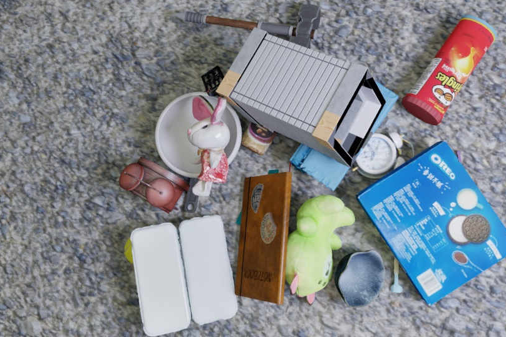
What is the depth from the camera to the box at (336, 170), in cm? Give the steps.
Edge pixels: (377, 82), (312, 177)
Real span across the line of sight ≈ 22.9 cm
Span in the image = √((377 - 312)² + (177 - 82)²) = 115 px
Focal length ≈ 570 px
Depth = focal length × real span / span in the image = 570 × 22.9 / 115 = 113.5 cm
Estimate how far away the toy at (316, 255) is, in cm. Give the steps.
Edge pixels: (334, 195), (292, 294)
Real span across the line of sight ≈ 20.1 cm
Span in the image = √((334 - 292)² + (294 - 195)²) = 108 px
Depth = focal length × real span / span in the image = 570 × 20.1 / 108 = 106.1 cm
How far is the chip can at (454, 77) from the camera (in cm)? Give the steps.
Edge pixels: (481, 19), (416, 117)
Real span across the line of sight ≈ 23.3 cm
Span in the image = √((481 - 416)² + (117 - 19)²) = 118 px
Depth = focal length × real span / span in the image = 570 × 23.3 / 118 = 112.6 cm
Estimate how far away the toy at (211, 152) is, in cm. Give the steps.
Edge pixels: (223, 98), (200, 196)
Real span across the line of sight ≈ 19.3 cm
Span in the image = √((223 - 200)² + (196 - 98)²) = 101 px
Depth = focal length × real span / span in the image = 570 × 19.3 / 101 = 108.9 cm
